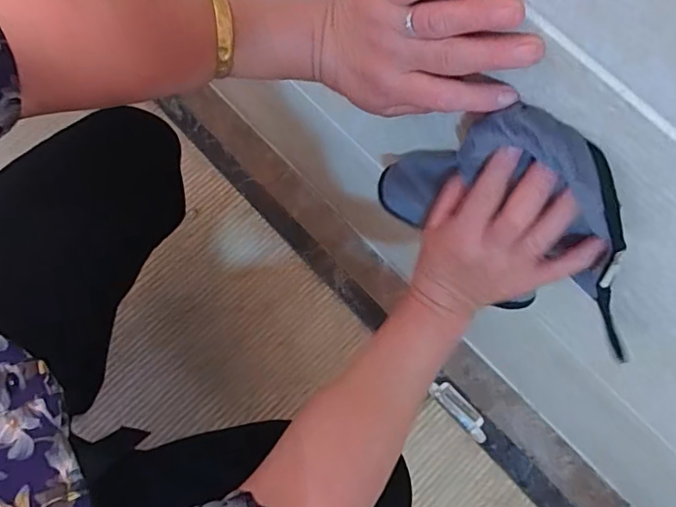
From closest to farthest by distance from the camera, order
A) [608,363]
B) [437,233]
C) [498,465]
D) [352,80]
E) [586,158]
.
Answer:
[586,158]
[352,80]
[437,233]
[608,363]
[498,465]

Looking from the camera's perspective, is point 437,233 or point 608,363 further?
point 608,363

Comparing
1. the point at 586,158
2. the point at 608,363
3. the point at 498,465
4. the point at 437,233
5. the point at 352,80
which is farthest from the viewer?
the point at 498,465

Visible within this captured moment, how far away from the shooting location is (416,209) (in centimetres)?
45.9

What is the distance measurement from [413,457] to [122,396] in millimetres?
431

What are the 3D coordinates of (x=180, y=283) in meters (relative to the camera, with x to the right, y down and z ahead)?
(-0.247, 0.047, 0.774)

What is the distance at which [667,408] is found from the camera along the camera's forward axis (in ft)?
1.527

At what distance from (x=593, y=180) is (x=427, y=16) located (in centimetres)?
13.5

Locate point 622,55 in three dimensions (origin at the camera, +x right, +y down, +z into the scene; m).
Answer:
(0.134, -0.094, 0.239)

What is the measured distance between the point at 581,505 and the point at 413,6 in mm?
750

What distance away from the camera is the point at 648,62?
0.233 m

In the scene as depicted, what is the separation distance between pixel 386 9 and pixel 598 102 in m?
0.134

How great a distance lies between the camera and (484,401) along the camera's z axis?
77.7cm

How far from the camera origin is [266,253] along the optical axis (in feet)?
2.586

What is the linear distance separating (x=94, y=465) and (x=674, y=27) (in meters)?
0.516

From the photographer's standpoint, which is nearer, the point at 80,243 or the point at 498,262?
the point at 498,262

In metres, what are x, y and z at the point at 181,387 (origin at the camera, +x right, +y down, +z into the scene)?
(-0.232, 0.198, 0.740)

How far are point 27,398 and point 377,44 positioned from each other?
11.75 inches

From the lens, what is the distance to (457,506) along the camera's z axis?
2.383ft

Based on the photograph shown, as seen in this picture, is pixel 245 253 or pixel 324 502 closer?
pixel 324 502

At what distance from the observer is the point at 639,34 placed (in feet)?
0.739

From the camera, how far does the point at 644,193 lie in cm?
29.5

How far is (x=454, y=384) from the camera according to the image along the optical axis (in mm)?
775
